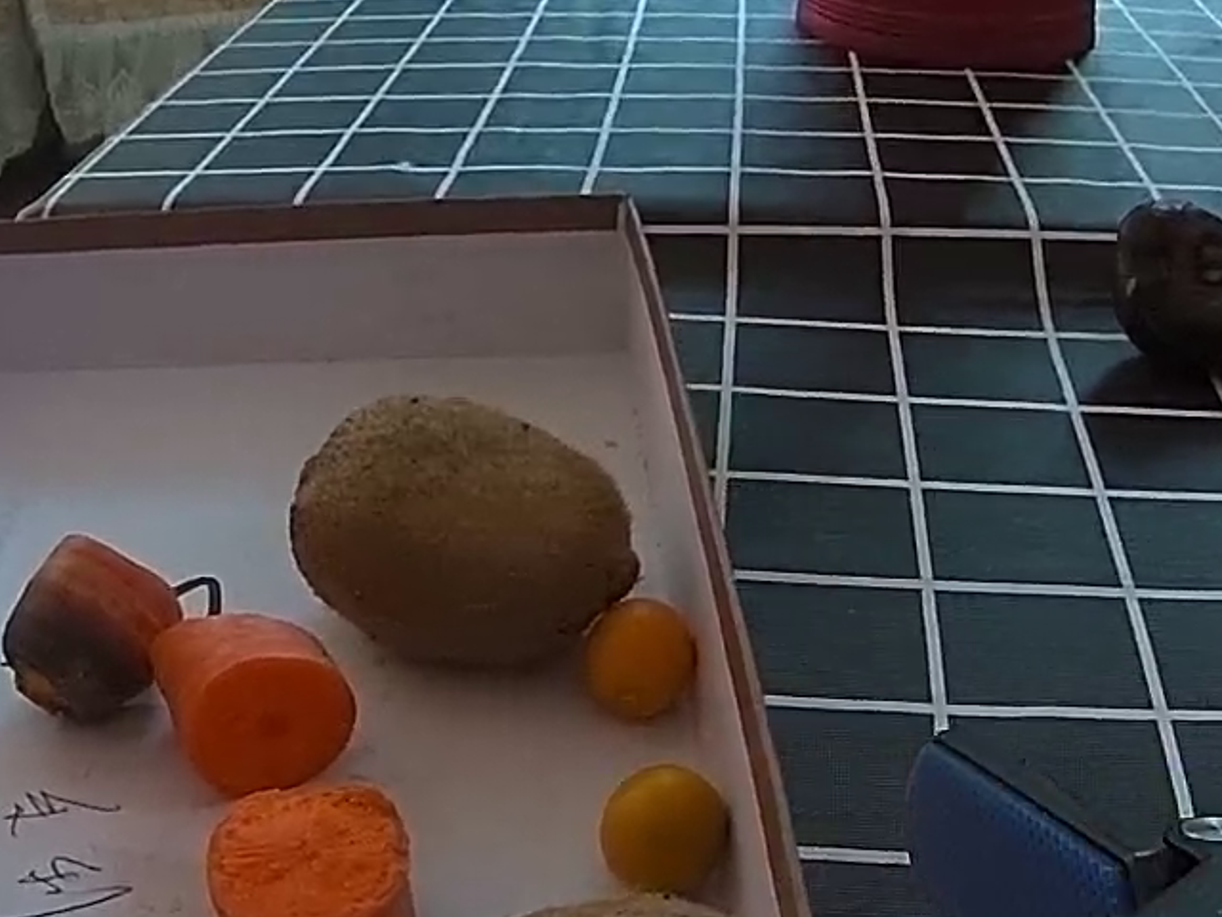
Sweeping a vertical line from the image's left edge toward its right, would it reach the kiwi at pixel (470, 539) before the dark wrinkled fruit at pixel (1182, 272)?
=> Yes.
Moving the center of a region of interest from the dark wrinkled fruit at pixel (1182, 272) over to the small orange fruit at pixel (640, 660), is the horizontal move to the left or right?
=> Left.
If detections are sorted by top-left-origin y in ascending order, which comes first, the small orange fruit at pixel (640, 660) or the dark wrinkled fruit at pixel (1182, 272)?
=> The dark wrinkled fruit.
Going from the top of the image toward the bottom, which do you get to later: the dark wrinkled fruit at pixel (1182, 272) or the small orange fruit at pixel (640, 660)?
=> The small orange fruit.
